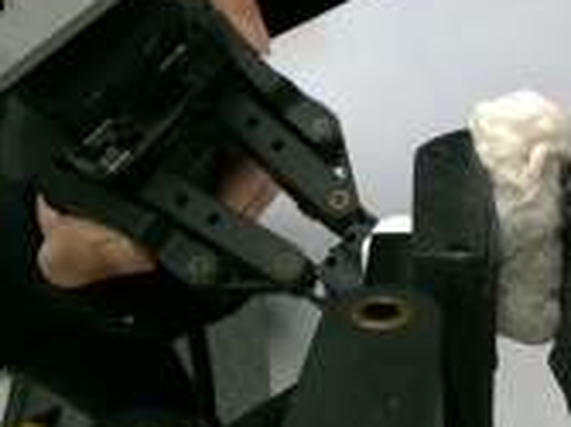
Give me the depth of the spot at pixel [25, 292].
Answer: 324 mm
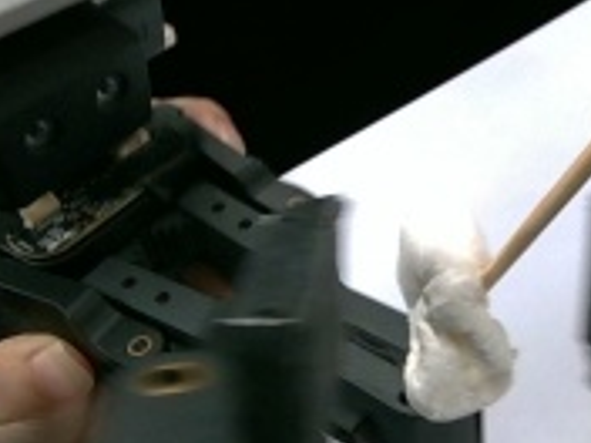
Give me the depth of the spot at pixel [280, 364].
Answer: 70 mm
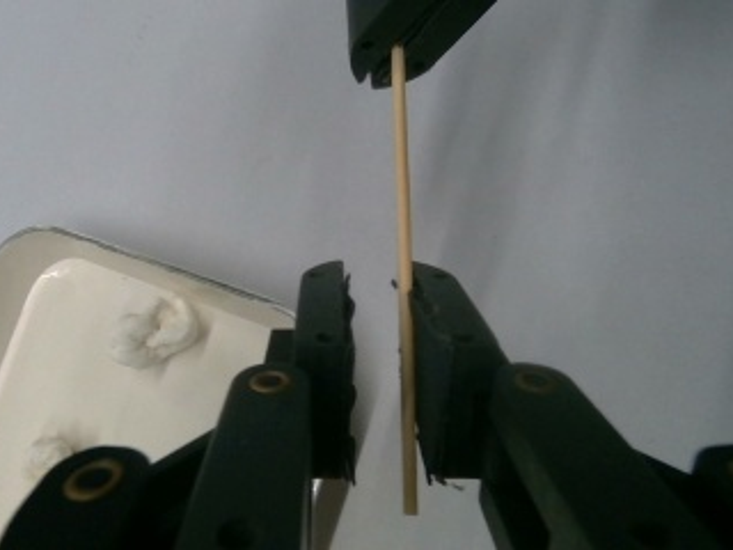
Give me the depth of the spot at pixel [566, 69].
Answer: 155 mm
